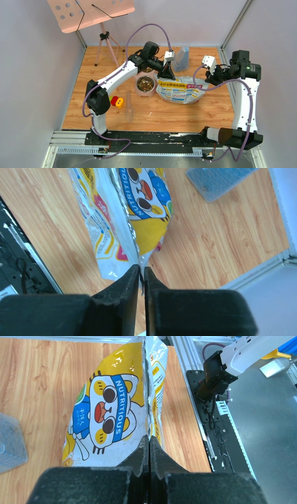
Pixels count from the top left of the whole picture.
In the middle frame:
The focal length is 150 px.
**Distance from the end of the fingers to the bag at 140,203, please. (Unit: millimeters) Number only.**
113

